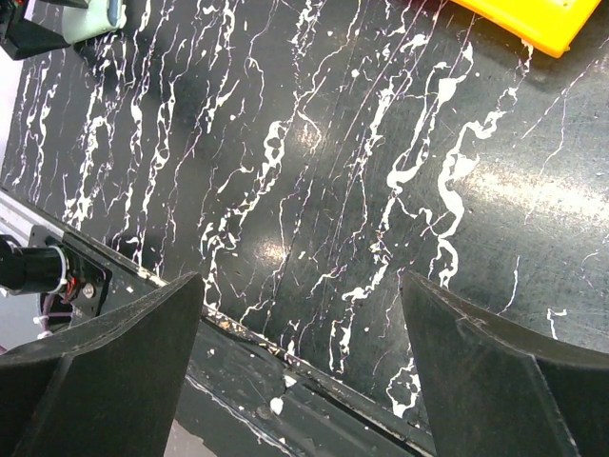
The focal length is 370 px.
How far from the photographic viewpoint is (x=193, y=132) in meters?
0.41

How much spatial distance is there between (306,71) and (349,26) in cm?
5.3

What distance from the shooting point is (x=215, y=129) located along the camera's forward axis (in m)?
0.40

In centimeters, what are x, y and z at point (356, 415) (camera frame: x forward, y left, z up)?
(31.4, -4.3, -15.5)

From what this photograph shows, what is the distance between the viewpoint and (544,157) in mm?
252

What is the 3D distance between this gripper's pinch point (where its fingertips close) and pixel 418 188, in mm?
178

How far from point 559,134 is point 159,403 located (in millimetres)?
281

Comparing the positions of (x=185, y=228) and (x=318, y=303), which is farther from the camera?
(x=185, y=228)

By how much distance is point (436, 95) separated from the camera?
0.947ft

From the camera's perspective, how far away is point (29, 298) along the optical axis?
581mm

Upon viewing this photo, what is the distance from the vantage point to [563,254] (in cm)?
24.5

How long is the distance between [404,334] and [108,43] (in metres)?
0.52

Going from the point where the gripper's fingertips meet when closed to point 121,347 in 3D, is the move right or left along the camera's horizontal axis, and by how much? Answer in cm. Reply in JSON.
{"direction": "left", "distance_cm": 4.0}

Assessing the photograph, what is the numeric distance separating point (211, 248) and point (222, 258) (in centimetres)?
1.7

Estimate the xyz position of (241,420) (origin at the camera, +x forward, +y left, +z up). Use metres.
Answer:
(0.368, 0.063, -0.187)

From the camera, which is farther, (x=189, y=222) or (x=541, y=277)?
(x=189, y=222)

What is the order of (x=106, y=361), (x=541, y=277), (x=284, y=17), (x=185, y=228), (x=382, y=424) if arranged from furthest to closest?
1. (x=185, y=228)
2. (x=284, y=17)
3. (x=382, y=424)
4. (x=541, y=277)
5. (x=106, y=361)

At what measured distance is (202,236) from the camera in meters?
0.40

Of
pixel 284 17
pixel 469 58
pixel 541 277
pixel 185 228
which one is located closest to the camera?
pixel 541 277

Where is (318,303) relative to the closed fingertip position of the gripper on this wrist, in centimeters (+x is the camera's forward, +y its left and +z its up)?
(18.2, -1.3, -4.3)

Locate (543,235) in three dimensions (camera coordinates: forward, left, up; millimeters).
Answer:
(251, -162, -2)

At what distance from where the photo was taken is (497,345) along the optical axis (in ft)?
0.26

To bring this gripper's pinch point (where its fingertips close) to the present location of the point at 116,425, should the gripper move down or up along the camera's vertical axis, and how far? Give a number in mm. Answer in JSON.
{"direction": "down", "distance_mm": 23}

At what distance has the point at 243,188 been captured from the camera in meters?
0.38

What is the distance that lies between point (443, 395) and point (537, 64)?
0.25m

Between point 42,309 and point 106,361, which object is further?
point 42,309
